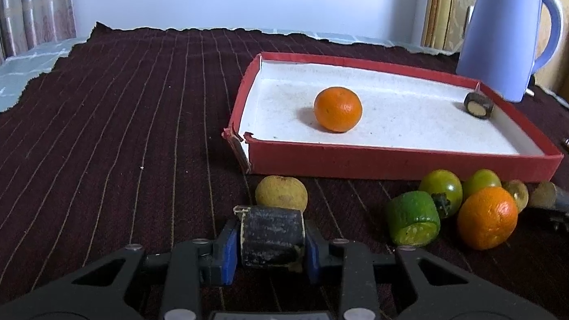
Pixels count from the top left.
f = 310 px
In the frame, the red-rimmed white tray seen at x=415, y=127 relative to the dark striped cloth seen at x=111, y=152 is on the right.
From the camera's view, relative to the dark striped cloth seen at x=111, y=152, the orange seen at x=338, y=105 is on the right.
